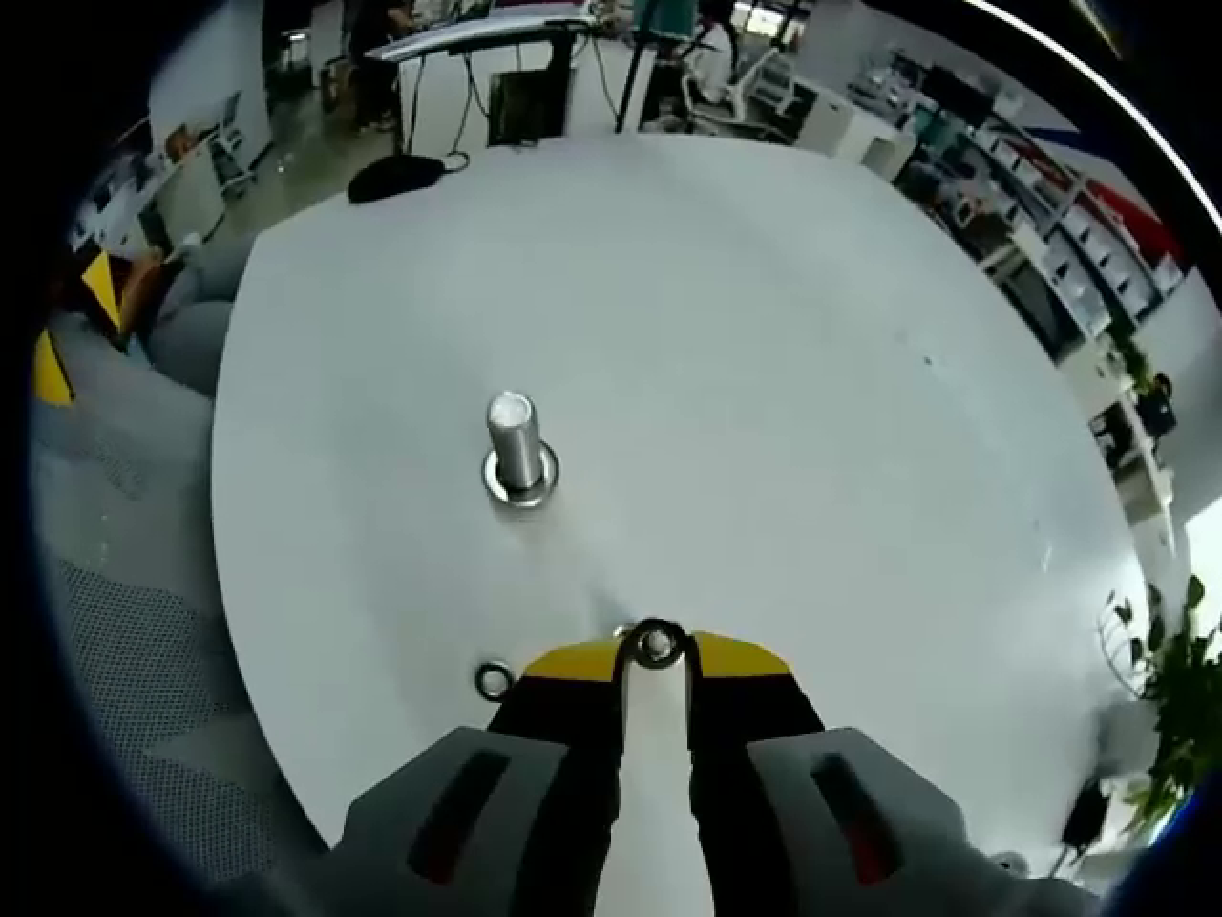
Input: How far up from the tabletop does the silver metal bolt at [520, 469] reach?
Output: 6.8 cm
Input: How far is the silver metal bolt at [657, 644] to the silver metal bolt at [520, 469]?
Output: 8.8 cm
